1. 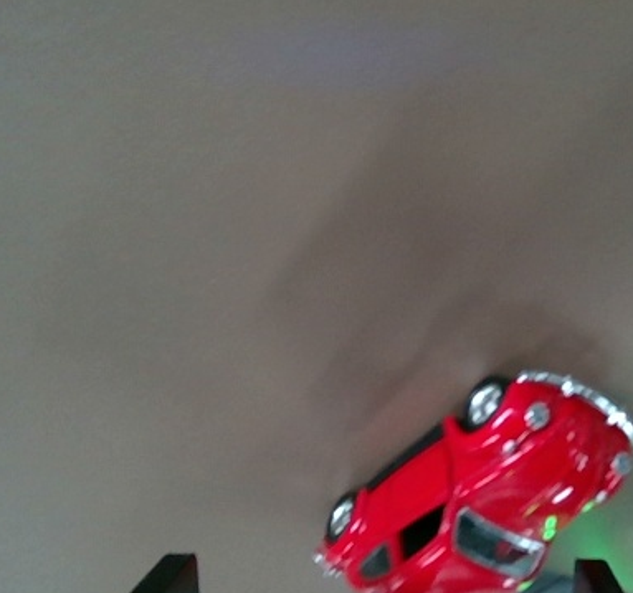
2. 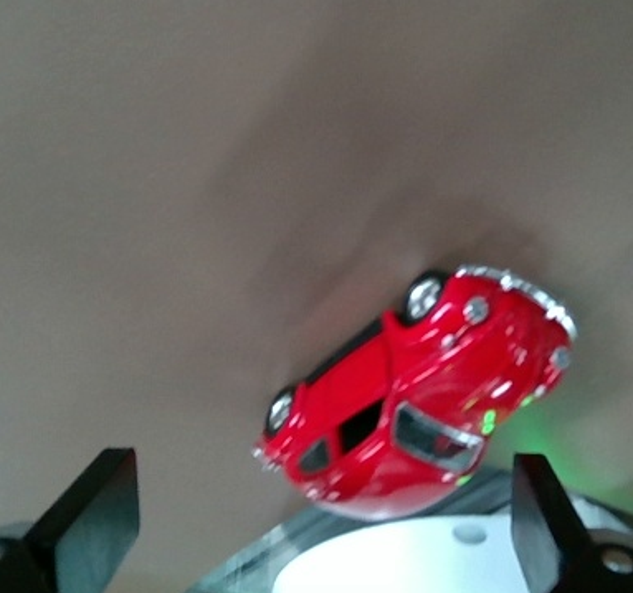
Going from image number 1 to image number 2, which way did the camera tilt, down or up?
down
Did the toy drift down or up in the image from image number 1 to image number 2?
up
